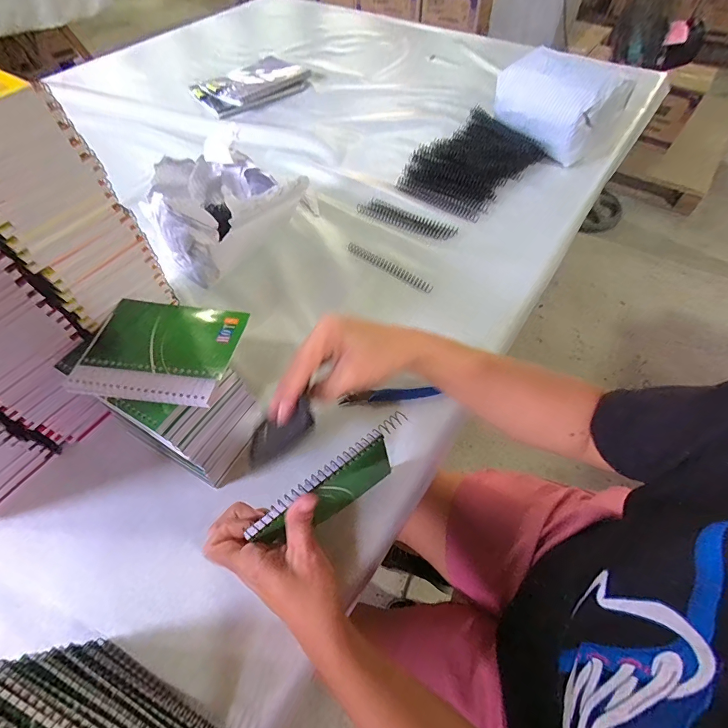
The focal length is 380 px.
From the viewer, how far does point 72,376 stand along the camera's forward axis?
32.7 cm

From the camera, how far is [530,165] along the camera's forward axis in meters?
0.64

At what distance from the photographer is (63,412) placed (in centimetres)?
38.4

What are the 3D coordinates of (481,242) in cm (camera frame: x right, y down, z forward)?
(18.0, -18.6, 58.3)

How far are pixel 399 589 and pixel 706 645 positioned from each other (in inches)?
36.50

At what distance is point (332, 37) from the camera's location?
1084 mm

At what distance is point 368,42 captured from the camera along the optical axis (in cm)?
98.9

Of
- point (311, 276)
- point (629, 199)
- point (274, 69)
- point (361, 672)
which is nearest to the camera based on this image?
point (361, 672)

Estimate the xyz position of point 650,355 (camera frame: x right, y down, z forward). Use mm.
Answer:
(1038, -32, 1374)

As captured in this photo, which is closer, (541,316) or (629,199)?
(541,316)

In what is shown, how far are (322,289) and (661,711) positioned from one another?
498mm

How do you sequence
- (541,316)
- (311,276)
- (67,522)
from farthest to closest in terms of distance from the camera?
(541,316) → (311,276) → (67,522)

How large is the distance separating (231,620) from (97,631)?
11.1 centimetres

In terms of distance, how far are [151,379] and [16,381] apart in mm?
125

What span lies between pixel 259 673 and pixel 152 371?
0.26m

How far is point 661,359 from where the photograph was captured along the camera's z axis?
137.3cm

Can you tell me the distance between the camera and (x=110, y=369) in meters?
0.33

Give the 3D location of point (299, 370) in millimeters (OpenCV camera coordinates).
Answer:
(-51, 5, 296)

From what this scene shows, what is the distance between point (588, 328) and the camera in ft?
4.74

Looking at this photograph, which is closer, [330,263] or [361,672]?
[361,672]

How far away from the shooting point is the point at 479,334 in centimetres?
49.0

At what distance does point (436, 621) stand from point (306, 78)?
41.28 inches

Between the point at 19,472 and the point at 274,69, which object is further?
the point at 274,69
